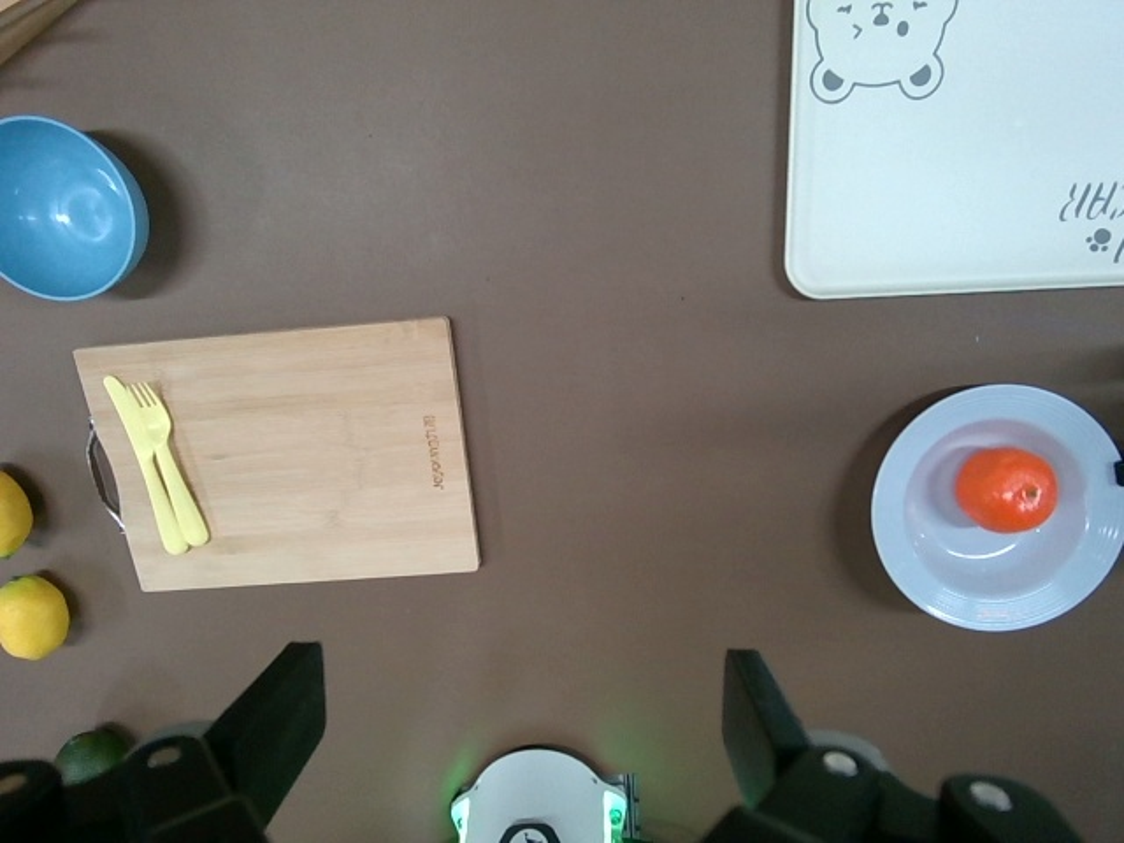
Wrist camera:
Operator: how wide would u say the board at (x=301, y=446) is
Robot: Approx. 24 cm.
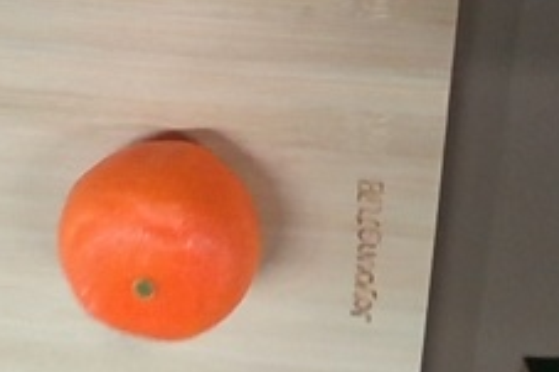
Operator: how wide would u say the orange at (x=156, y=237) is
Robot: Approx. 7 cm.
